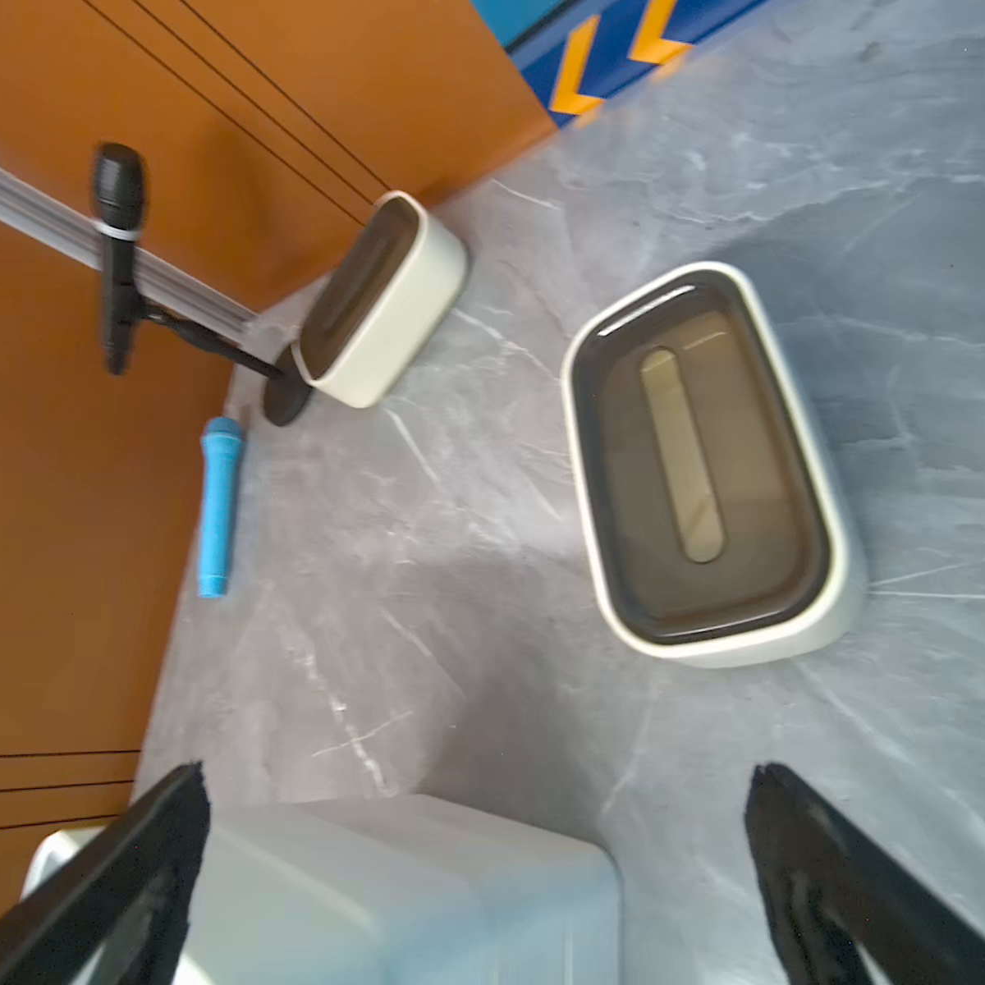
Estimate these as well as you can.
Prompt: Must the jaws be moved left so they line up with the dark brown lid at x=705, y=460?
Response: no

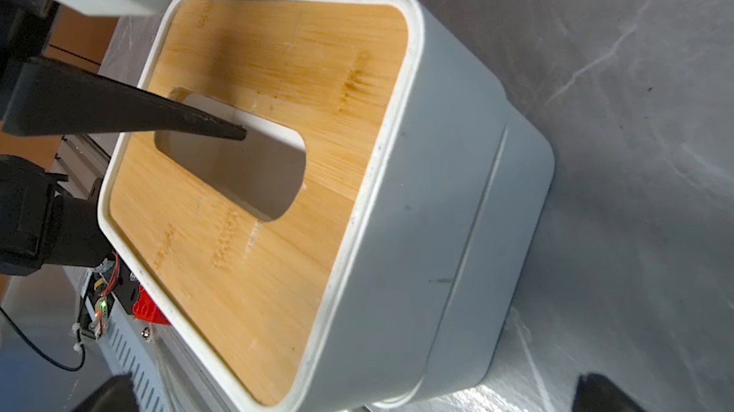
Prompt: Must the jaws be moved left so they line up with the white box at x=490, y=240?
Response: no

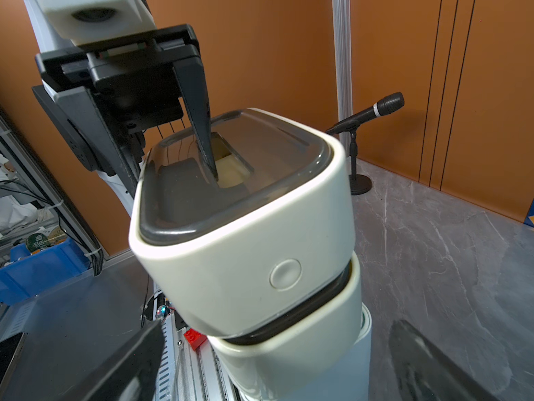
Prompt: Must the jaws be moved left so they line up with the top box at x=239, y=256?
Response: yes

